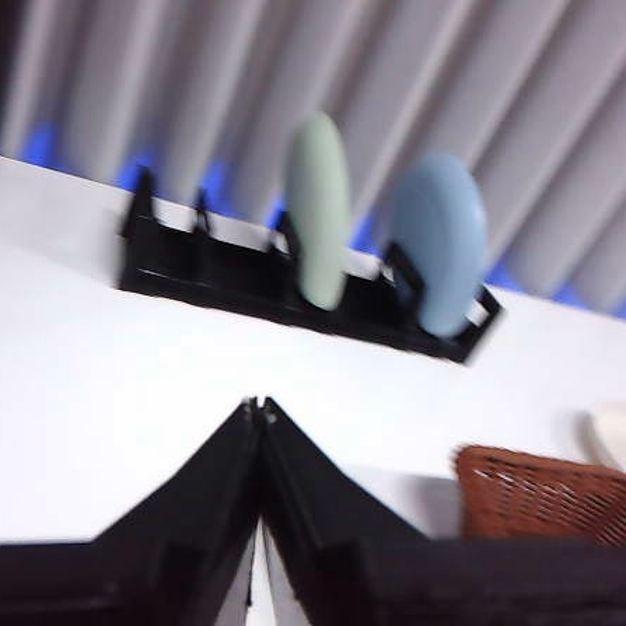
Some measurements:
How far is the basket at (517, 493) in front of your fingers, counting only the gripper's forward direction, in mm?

~263 mm.

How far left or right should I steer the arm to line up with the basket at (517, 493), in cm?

18.6 cm to the right.

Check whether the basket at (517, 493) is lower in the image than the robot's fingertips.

Yes.

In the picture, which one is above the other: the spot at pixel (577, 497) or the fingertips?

The fingertips.

